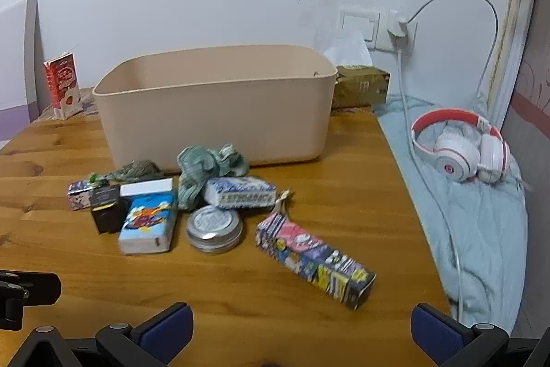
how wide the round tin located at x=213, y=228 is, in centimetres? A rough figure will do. Approximately 5 centimetres.
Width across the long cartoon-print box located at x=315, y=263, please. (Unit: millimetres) Approximately 34 millimetres.
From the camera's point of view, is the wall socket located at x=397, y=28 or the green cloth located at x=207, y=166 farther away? The wall socket.
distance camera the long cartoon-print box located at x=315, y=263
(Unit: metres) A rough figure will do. Approximately 0.27 metres.
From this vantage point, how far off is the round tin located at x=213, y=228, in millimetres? Approximately 296 millimetres.
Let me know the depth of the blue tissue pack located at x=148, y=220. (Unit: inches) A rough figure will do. Approximately 12 inches.
